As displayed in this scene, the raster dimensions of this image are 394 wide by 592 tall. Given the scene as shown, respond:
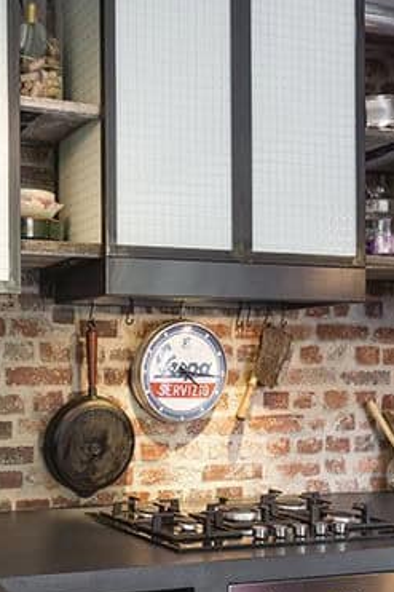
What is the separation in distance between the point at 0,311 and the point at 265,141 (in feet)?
2.93

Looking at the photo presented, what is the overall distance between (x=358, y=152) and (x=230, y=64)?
1.47ft

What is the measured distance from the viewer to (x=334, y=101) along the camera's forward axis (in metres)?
3.09

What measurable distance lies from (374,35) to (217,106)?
0.76 metres

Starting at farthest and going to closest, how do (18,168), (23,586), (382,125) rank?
1. (382,125)
2. (18,168)
3. (23,586)

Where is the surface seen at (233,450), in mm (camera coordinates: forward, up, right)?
(3374, -485, 115)

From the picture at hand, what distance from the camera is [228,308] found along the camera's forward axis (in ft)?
11.2

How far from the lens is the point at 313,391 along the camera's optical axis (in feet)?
11.5

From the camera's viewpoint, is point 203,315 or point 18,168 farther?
point 203,315

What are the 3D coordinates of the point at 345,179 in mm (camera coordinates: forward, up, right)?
(3087, 326, 418)

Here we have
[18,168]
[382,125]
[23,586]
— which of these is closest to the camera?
[23,586]

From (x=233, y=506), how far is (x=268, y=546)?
0.36 m

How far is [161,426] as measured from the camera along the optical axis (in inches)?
129

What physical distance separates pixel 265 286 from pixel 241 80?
1.83ft

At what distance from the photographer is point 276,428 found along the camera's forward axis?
135 inches

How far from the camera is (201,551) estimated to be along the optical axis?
248 centimetres

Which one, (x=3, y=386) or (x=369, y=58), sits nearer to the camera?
(x=3, y=386)

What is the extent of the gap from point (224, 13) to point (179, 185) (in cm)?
49

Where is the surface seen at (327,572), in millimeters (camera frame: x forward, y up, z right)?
(2487, -642, 305)

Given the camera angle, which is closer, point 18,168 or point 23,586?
point 23,586

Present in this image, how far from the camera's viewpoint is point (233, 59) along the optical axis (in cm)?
296

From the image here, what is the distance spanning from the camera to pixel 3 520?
115 inches

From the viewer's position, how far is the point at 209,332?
3.34 metres
